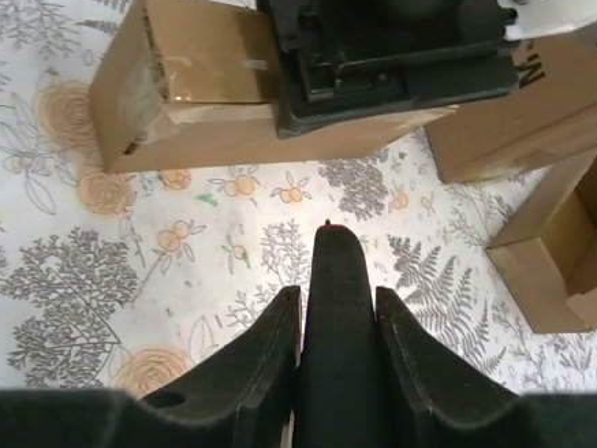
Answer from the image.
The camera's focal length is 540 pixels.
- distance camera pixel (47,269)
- roughly 26.7 cm
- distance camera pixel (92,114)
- roughly 29.3 cm
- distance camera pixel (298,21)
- roughly 20.1 cm
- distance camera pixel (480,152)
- roughly 39.8 cm
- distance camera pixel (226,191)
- roughly 32.8 cm
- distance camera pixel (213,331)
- roughly 30.2 cm
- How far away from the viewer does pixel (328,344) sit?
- roughly 11.2 cm
